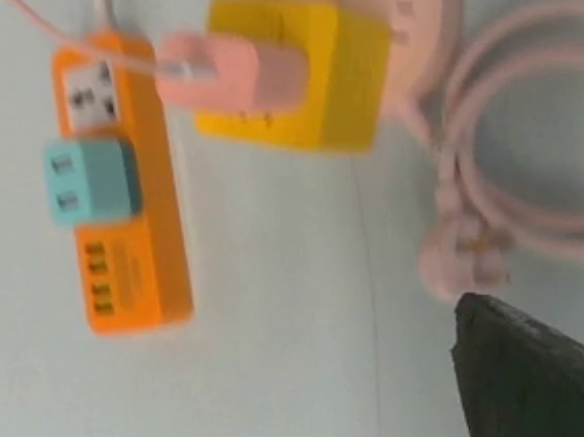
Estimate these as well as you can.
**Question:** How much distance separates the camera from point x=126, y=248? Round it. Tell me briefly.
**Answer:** 46 centimetres from the camera.

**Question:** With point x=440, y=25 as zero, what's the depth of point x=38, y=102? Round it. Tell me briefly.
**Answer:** 14 centimetres farther.

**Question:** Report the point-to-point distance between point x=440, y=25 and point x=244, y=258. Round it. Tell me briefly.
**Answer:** Around 16 centimetres, point to point.

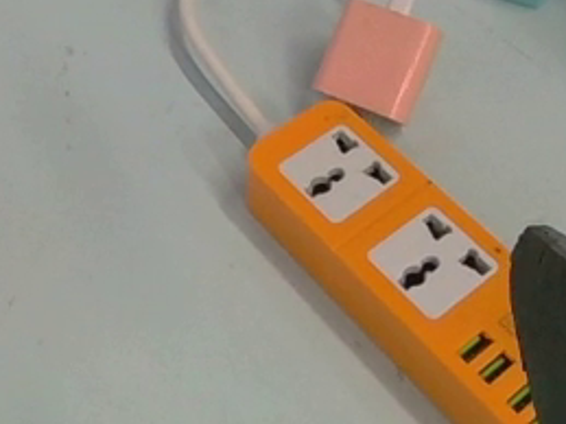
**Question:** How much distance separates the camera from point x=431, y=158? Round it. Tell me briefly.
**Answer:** 40 centimetres from the camera.

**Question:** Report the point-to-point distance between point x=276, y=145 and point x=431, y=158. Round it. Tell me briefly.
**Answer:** Around 7 centimetres, point to point.

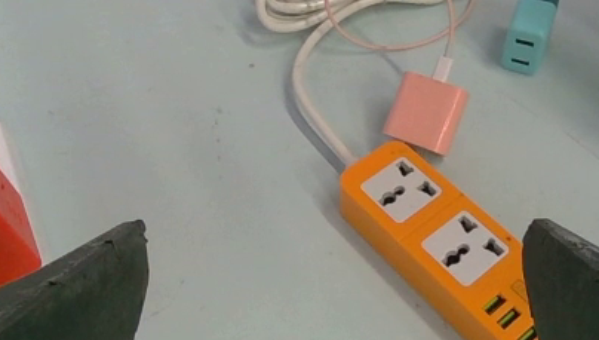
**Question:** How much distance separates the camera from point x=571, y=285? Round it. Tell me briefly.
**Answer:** 11 centimetres from the camera.

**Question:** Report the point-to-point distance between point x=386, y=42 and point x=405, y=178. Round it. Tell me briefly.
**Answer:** Around 15 centimetres, point to point.

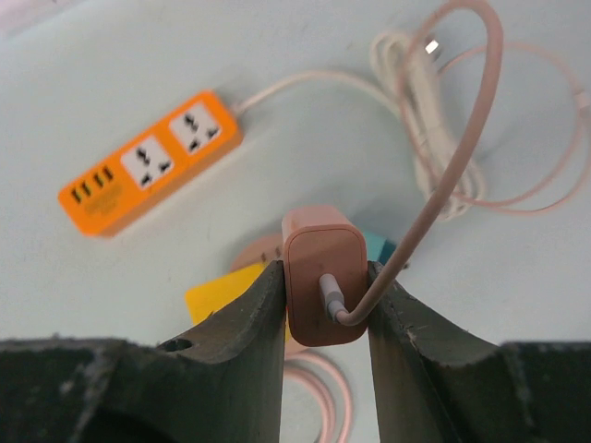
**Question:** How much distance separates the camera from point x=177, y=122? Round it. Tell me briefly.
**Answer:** 35 centimetres from the camera.

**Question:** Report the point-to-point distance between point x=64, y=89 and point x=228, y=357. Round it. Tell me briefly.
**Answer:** Around 41 centimetres, point to point.

